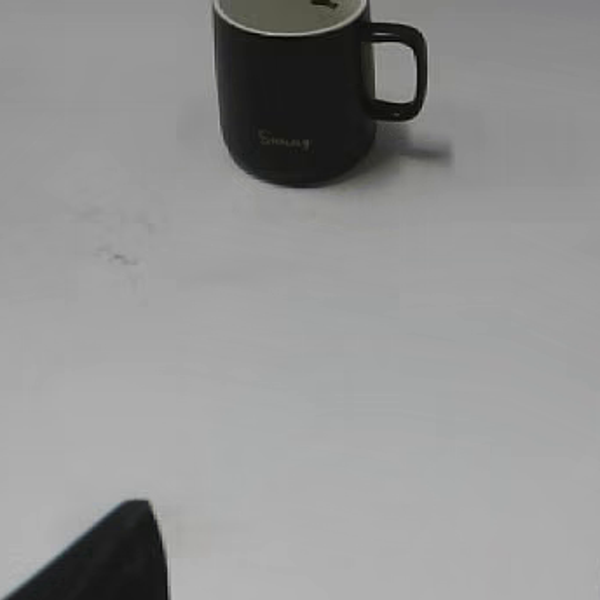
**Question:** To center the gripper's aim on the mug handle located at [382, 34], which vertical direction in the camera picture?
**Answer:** up

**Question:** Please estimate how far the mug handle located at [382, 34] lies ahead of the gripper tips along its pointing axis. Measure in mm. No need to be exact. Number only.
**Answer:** 382

